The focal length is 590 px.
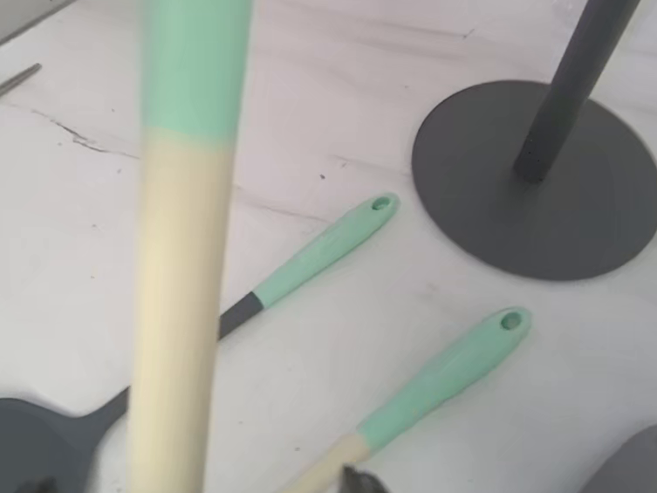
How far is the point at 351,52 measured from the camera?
453 millimetres

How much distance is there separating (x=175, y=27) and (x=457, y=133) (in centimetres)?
36.6

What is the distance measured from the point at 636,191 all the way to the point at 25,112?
1.390 feet

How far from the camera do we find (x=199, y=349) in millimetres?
82

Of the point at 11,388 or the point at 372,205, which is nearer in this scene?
the point at 11,388

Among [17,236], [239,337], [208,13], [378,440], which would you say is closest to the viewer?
[208,13]

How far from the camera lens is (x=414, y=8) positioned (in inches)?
18.74

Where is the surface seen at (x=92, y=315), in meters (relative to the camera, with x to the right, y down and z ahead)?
(-0.149, 0.041, 0.350)

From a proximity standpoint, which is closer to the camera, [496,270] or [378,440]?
[378,440]

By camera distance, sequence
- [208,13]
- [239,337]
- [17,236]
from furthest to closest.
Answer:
[17,236] → [239,337] → [208,13]

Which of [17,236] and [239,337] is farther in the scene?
[17,236]

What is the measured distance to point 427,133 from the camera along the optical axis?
1.361 feet

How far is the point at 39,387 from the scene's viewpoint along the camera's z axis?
0.33 meters

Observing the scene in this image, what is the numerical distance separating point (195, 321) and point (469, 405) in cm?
28.1

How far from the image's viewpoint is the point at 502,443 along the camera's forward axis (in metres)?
0.33

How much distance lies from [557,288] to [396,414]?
11.7 cm

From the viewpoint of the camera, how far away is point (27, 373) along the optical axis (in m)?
0.33

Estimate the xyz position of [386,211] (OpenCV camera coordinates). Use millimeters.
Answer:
(32, -22, 381)

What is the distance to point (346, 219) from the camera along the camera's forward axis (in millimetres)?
376

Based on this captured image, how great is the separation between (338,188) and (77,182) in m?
0.19

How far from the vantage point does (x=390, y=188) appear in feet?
1.31

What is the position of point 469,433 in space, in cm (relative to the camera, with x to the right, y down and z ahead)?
(6.6, 8.6, 33.3)

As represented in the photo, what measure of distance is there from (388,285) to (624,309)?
12.2 centimetres
